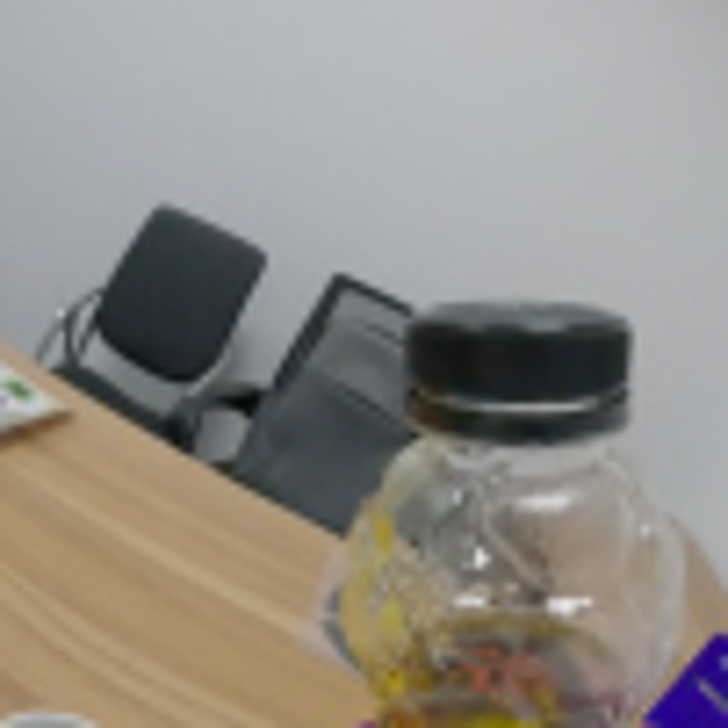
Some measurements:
1. I'm wondering how far point (x=702, y=385) is from point (x=364, y=104). I need it in meters. Leave out the unit.
1.22
2. Point (x=154, y=126): less than 2 m from camera? Answer yes or no.
yes
3. How far is point (x=702, y=385) from where the picture was taken? I need it in meters. Leave out the unit.
1.58
4. Can you tell how far point (x=457, y=18) is from the camera? I need it in meters. Leave out the unit.
1.55
